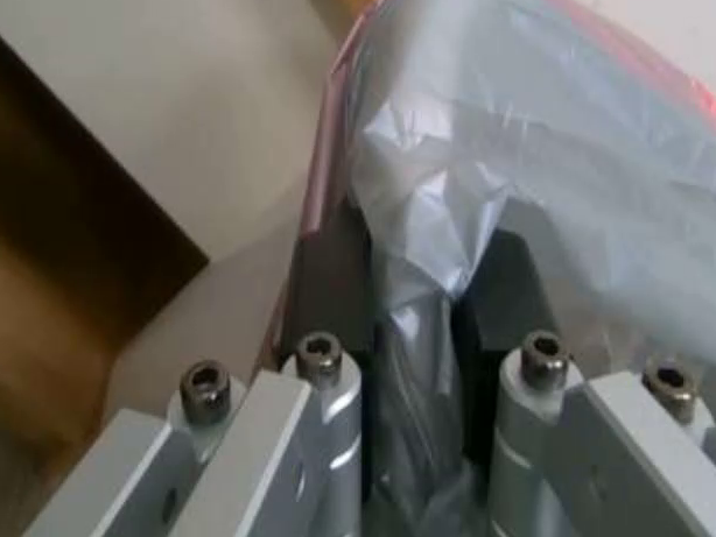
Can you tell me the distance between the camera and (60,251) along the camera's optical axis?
517 millimetres

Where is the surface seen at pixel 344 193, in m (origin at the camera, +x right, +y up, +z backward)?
(-0.003, 0.012, -0.124)

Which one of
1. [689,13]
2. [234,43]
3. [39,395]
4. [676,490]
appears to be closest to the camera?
[676,490]

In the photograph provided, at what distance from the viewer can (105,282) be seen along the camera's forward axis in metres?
0.550

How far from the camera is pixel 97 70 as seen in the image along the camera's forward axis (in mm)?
266

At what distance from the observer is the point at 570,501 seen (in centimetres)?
9.0

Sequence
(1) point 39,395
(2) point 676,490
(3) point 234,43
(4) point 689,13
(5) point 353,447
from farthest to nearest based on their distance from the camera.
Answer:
(4) point 689,13 → (1) point 39,395 → (3) point 234,43 → (5) point 353,447 → (2) point 676,490

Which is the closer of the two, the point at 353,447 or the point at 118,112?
the point at 353,447

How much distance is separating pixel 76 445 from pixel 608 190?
0.477 metres

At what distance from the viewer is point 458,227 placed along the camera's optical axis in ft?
0.359

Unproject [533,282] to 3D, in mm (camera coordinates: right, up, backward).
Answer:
(33, -2, -109)

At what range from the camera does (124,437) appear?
0.274ft

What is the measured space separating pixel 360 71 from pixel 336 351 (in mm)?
54

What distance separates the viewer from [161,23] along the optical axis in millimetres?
250

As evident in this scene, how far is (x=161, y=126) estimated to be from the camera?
28.4 centimetres

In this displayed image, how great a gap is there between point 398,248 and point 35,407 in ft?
1.488

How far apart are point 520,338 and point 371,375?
0.026 m

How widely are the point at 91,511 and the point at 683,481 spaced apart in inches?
2.86

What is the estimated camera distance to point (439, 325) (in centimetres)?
10.6

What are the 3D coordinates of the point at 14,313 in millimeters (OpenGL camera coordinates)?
(-283, -28, -466)

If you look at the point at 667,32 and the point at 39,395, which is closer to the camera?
the point at 39,395

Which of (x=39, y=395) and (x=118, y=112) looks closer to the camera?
(x=118, y=112)

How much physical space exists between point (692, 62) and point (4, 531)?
2.490 feet
